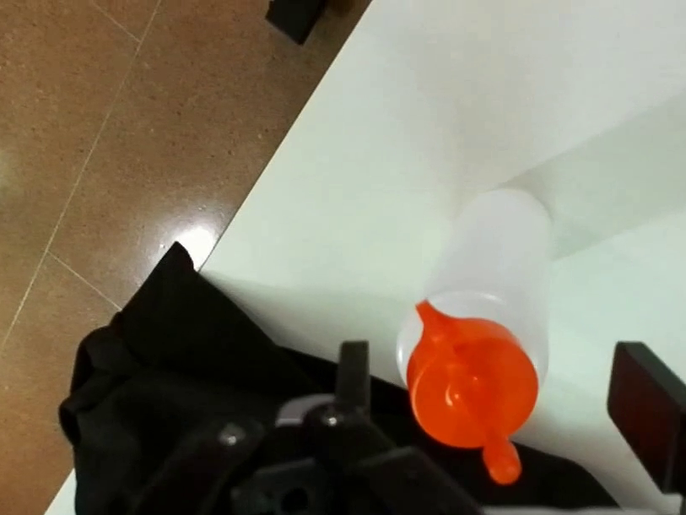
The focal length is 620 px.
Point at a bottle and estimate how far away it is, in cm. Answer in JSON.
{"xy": [472, 355], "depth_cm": 19.7}
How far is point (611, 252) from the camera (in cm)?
34.4
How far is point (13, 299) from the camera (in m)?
1.518
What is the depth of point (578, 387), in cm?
38.3
